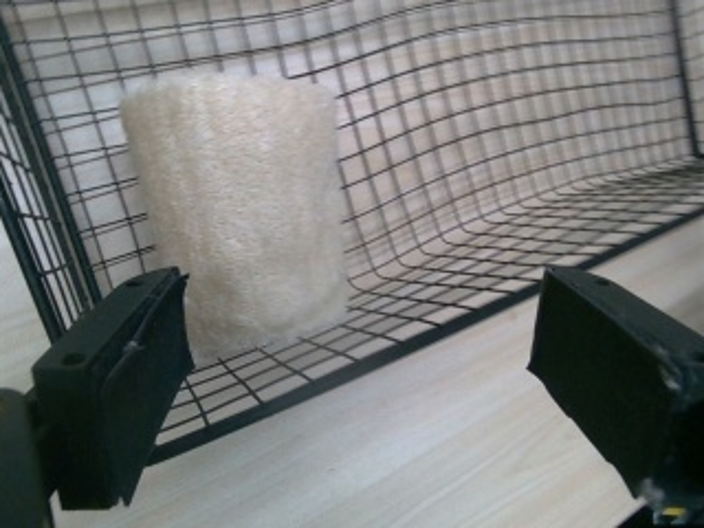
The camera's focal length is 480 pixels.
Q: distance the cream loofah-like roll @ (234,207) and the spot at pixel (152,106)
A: about 3.4 cm
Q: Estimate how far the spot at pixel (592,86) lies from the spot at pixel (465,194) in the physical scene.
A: about 11.2 cm
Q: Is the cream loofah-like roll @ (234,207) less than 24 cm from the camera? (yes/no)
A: yes
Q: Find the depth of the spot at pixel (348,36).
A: about 21.0 cm
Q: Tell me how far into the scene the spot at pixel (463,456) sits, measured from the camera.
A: about 24.4 cm
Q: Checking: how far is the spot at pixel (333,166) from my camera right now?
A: about 14.7 cm
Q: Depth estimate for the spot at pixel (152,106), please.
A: about 12.2 cm
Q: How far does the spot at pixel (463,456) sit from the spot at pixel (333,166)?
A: about 17.1 cm
